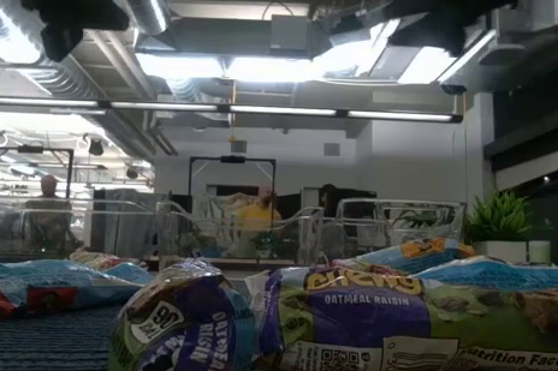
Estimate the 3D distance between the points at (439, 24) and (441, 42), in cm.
2.4
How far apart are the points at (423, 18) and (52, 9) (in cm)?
44.1
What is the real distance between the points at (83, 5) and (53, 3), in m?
0.047
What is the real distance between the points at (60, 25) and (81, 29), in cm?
7.9
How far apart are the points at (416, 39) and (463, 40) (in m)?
0.061
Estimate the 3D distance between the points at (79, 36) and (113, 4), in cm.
11.5
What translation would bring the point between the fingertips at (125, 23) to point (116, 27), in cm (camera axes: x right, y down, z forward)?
-1.0, 0.4, -0.1
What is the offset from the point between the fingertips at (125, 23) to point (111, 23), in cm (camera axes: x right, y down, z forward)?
-1.4, 0.2, -0.4
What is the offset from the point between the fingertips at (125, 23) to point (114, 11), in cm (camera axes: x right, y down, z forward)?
-0.8, -0.7, -1.0
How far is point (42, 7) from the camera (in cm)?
41.4
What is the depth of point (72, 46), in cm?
48.4
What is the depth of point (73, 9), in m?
0.412
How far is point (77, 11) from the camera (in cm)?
41.1
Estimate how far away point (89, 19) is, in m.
0.409
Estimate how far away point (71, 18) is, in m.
0.409
